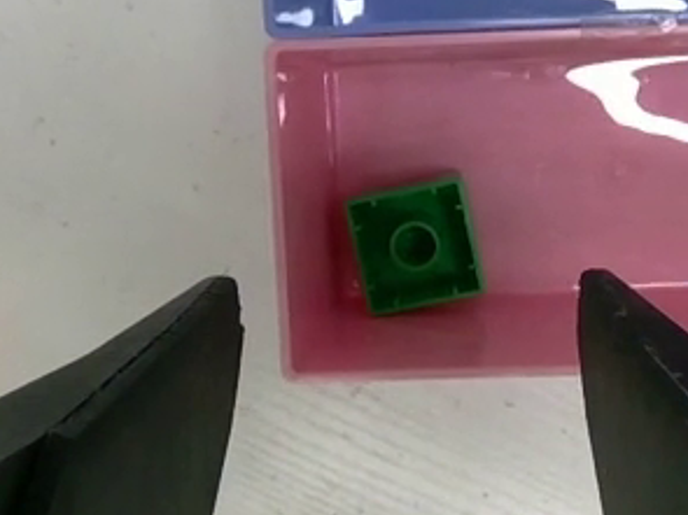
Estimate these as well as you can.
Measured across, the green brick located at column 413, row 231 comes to 3.1 centimetres.
